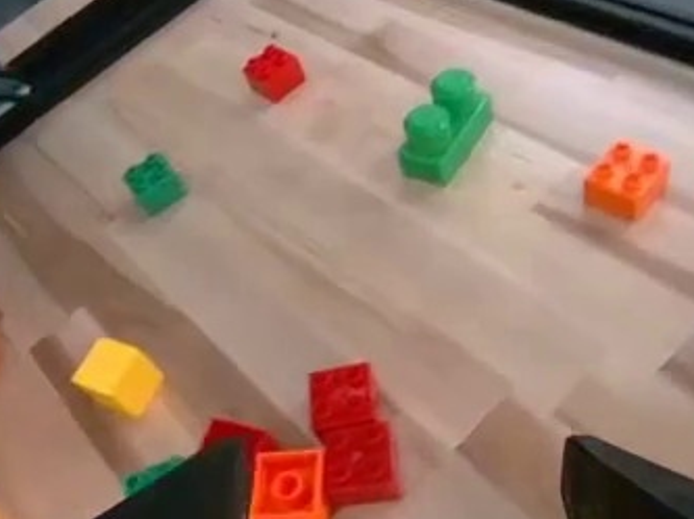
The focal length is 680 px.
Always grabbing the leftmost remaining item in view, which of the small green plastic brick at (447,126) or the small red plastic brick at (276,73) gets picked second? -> the small green plastic brick
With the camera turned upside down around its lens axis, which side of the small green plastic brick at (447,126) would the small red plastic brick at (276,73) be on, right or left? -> right
